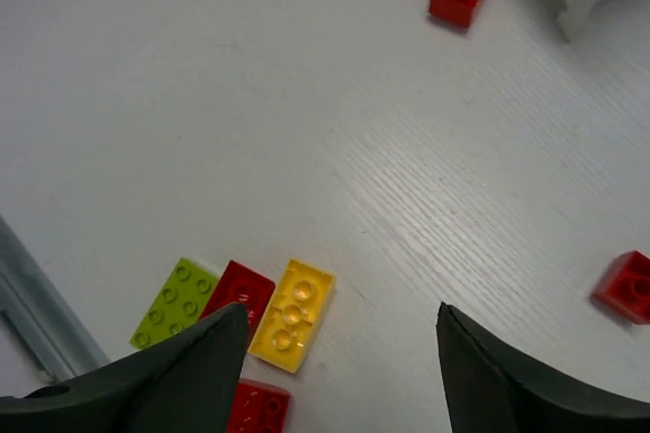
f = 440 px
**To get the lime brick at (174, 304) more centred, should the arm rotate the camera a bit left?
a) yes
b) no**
a)

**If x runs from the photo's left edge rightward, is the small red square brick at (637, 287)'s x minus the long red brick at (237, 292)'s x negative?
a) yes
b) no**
b)

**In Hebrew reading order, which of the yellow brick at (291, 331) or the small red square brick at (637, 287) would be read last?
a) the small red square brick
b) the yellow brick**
b)

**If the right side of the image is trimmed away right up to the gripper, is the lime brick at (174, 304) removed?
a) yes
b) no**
b)

